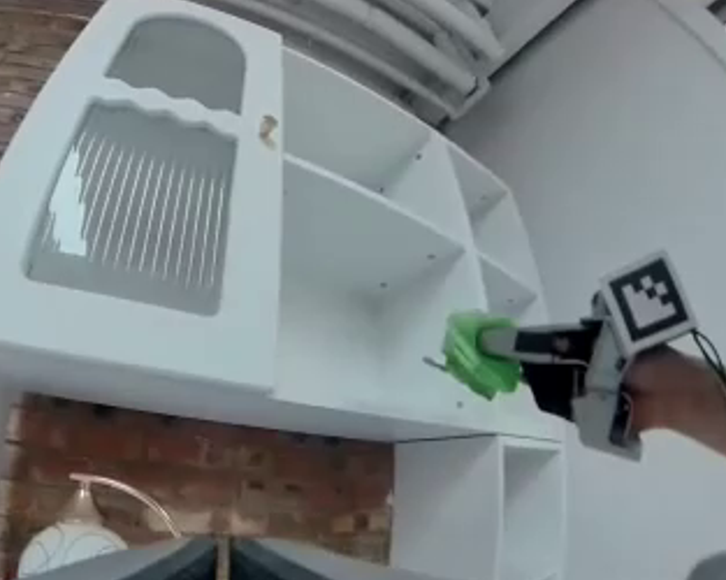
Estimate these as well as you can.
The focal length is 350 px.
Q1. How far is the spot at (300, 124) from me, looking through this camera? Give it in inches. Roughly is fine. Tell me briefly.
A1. The range from the camera to the spot at (300, 124) is 30in.

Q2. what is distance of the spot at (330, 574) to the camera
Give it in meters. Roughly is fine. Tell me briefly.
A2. Looking through the camera, the spot at (330, 574) is about 0.07m away.

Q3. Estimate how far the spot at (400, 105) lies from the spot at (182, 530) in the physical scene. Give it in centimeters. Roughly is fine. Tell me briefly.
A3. The direct distance between the spot at (182, 530) and the spot at (400, 105) works out to 175cm.

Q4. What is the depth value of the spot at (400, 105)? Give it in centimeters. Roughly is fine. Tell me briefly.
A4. Measured from the camera, the spot at (400, 105) is 160cm away.

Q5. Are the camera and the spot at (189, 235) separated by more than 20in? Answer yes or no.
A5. No

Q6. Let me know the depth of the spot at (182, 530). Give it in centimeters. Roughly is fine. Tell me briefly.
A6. From the viewpoint of this photo, the spot at (182, 530) is 43cm away.

